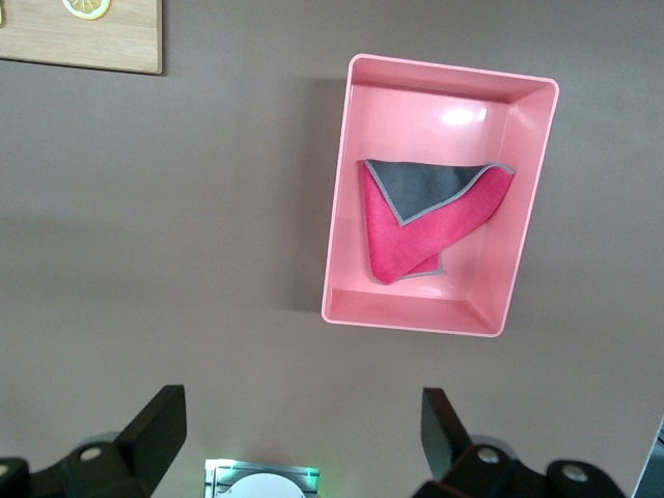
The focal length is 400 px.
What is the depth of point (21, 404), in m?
0.647
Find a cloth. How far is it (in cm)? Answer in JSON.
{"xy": [424, 224], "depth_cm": 57.3}
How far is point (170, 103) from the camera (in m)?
0.536
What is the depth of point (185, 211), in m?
0.575
